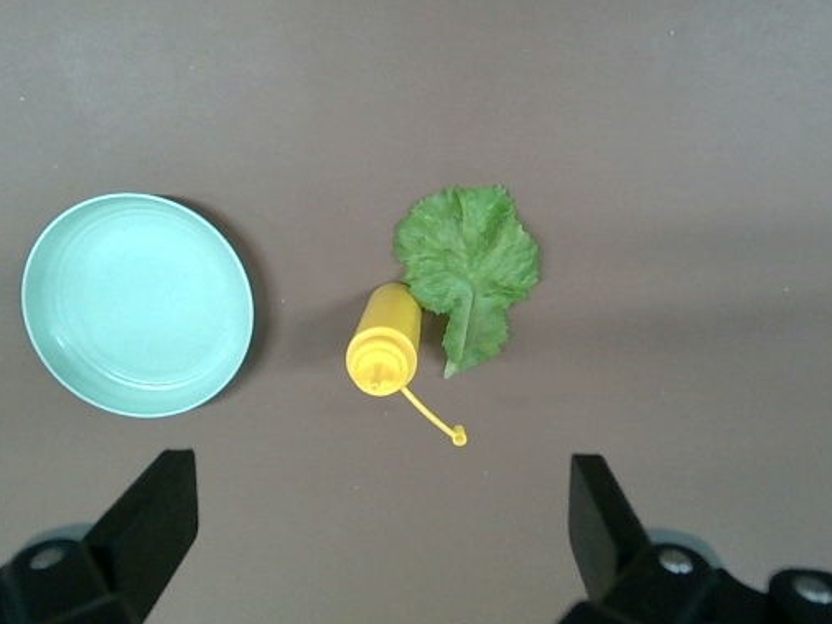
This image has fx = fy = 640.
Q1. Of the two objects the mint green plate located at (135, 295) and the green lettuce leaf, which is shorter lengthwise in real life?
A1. green lettuce leaf

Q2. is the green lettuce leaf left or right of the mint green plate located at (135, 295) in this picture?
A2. right

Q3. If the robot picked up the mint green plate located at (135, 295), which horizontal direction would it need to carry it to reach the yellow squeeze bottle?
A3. right

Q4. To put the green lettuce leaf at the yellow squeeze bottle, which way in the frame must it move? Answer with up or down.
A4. down

